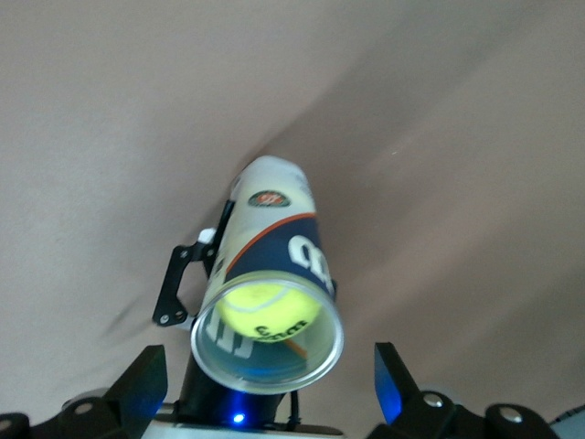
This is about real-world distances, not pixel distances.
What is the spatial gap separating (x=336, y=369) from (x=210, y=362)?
1.230 feet

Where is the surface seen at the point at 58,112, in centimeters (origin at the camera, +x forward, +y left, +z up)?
(30.3, 20.5, 9.4)

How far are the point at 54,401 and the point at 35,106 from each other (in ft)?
1.331

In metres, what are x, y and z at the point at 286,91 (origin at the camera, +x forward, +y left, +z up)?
(0.315, 0.007, 0.115)

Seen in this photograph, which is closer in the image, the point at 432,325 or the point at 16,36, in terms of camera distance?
the point at 16,36

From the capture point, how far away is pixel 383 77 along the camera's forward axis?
31.6cm

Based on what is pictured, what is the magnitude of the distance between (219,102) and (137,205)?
13.3 cm

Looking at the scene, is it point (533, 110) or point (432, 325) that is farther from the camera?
point (432, 325)

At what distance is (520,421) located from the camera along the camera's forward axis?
9.2cm

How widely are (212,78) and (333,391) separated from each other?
1.522 ft

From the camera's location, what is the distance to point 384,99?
326 mm

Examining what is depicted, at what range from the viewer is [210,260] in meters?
0.250

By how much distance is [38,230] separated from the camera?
355mm

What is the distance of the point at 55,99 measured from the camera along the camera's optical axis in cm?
29.8

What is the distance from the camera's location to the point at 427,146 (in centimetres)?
35.3

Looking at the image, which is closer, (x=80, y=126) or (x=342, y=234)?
(x=80, y=126)

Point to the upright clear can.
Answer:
(270, 294)

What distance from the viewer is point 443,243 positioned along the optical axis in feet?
1.362
